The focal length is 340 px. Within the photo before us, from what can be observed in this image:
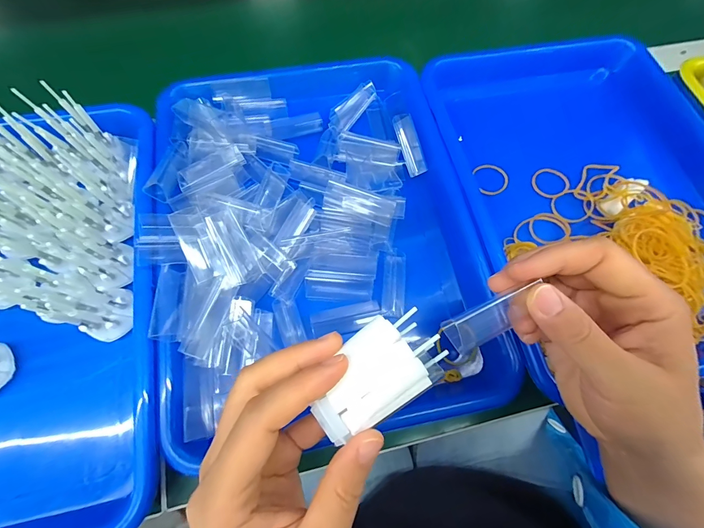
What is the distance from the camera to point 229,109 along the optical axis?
31.0 cm

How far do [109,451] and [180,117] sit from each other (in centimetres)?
26.9

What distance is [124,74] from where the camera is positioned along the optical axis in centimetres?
52.8

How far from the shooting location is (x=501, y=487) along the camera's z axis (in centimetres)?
32.4

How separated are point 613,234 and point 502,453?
0.255 m

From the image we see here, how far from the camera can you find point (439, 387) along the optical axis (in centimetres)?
25.3

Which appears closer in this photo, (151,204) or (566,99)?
(151,204)

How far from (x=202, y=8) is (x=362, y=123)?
1.576 metres

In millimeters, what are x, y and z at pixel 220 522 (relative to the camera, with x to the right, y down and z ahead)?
(-51, 100, 130)

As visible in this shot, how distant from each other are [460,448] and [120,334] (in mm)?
364

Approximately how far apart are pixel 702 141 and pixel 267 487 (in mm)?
452

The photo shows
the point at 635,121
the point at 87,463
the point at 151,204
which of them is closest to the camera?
the point at 87,463

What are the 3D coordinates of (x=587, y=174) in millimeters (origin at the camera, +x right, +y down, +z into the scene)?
(221, -84, 315)

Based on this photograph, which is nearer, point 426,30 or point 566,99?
point 566,99

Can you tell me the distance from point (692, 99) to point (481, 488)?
41.8 cm

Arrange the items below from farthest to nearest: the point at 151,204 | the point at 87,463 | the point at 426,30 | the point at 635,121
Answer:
the point at 426,30 → the point at 635,121 → the point at 151,204 → the point at 87,463

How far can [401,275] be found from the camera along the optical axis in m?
0.279

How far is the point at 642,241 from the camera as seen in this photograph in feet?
0.856

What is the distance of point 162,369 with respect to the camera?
226 millimetres

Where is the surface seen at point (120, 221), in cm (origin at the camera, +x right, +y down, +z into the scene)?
(-19.1, -3.5, 27.6)

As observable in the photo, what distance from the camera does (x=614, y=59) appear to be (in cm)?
35.5

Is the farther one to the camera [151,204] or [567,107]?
[567,107]

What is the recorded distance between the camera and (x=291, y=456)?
18.4 cm
